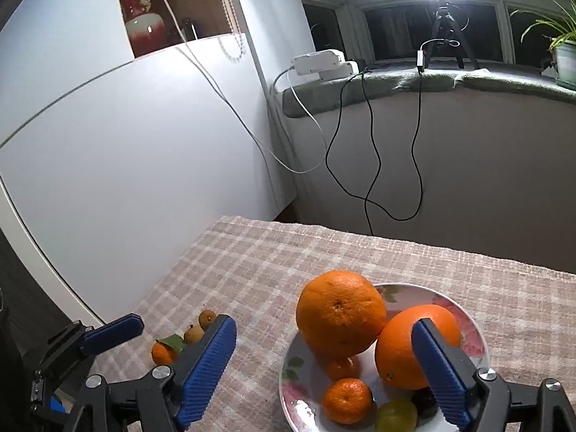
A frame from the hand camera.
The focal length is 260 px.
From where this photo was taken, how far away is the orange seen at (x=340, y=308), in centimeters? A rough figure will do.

~19 centimeters

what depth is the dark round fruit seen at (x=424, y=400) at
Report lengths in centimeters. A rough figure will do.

~16 centimeters

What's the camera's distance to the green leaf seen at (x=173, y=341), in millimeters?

~265 millimeters

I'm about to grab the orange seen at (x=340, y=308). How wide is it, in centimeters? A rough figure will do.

~7 centimeters

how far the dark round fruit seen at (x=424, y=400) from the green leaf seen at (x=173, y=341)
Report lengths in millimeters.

~278 millimeters

